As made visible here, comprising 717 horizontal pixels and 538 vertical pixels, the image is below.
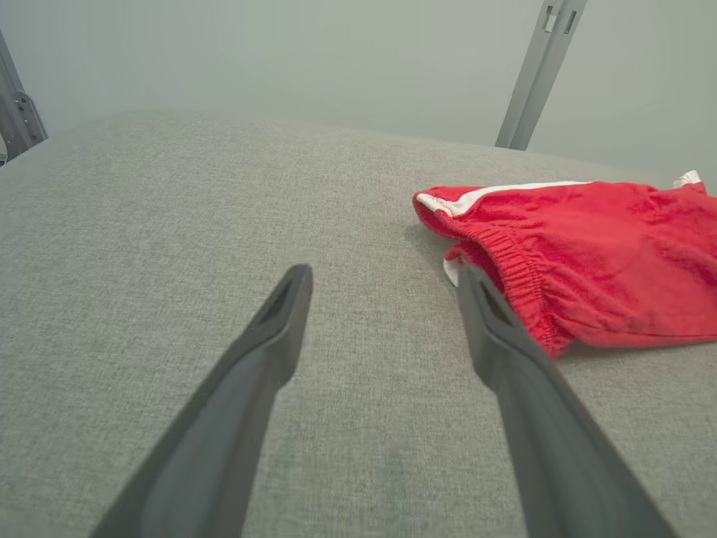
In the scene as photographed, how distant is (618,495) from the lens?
54 millimetres

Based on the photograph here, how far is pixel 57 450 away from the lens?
0.481ft

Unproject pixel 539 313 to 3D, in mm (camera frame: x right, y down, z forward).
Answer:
(98, 24, 194)

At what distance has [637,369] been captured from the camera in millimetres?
194

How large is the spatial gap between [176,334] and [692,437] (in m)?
0.262

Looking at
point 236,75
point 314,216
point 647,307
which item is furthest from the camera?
point 236,75

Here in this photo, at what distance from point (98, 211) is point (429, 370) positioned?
0.237 metres

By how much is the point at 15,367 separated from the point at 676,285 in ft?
1.168

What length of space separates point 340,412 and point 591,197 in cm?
21.9

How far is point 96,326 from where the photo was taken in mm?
185

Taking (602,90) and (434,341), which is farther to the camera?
(602,90)

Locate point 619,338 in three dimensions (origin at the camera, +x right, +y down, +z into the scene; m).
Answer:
(0.144, 0.038, 0.193)

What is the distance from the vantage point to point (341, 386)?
175 mm

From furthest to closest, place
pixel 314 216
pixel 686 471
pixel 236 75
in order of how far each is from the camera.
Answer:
pixel 236 75 > pixel 314 216 > pixel 686 471

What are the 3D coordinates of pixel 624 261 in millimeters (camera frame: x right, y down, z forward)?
(155, -4, 203)

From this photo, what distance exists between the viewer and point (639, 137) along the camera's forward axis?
71.3 centimetres

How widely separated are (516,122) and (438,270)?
596mm

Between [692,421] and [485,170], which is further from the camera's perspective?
[485,170]

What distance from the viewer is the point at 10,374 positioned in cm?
16.4

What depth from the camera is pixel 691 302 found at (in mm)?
212

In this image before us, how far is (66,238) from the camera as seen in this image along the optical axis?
22.5 centimetres

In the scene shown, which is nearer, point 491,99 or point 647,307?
point 647,307

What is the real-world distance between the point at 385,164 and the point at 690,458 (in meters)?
0.283
